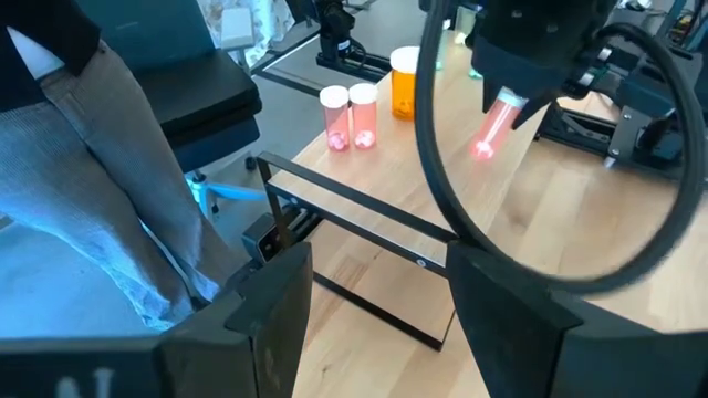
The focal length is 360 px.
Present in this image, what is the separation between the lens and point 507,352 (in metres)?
0.08

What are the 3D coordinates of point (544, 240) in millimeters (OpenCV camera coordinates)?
(246, 54, 454)

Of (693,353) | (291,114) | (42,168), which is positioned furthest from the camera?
(291,114)

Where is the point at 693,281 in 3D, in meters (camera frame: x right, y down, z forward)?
(0.391, 0.096, 0.406)

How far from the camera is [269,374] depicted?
0.07m

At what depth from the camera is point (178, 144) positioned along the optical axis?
1.04m

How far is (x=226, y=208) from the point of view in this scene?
4.852 feet

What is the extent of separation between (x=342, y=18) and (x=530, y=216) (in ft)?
1.66

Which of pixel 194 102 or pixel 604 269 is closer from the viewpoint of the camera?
pixel 604 269

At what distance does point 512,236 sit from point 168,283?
0.94 m

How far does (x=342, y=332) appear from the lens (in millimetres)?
388

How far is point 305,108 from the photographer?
6.617 ft

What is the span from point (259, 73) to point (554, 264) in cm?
227.9

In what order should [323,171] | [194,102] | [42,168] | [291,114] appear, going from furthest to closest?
1. [291,114]
2. [194,102]
3. [42,168]
4. [323,171]

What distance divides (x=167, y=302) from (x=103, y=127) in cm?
57.5

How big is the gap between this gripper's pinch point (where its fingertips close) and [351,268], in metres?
0.34

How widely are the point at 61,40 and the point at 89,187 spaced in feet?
0.90

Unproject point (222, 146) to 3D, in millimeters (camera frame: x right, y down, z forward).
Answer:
(-399, -160, 1098)

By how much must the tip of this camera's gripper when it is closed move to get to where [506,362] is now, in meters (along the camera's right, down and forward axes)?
(0.023, 0.017, -0.033)

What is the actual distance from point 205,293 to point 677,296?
1114 mm

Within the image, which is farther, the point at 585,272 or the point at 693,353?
the point at 585,272

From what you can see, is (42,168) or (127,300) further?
(127,300)

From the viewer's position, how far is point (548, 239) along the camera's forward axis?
455mm

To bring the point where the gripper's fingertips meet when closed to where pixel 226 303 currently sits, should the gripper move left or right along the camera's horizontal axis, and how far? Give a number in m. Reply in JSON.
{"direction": "left", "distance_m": 0.034}

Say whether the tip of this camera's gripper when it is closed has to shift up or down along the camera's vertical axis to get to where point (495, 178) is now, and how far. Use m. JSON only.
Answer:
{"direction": "up", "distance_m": 0.037}

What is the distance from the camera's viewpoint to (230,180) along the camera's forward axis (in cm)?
157.6

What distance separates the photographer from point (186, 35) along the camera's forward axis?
3.906 feet
